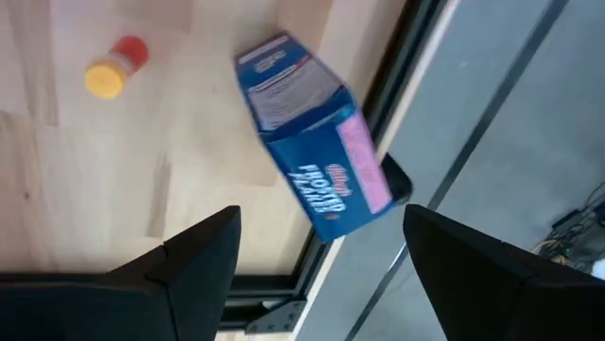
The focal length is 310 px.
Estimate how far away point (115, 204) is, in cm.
25.1
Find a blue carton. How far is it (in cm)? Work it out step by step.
Pixel: (317, 162)
Opposite edges: (271, 156), (356, 110)
Size in the image = sqrt((356 - 271)^2 + (156 - 110)^2) = 97 px
True size: about 3.6 cm
Depth = focal length * true size / size in the image = 310 * 3.6 / 97 = 11.5 cm
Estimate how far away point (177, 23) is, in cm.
19.4
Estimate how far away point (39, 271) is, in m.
0.267
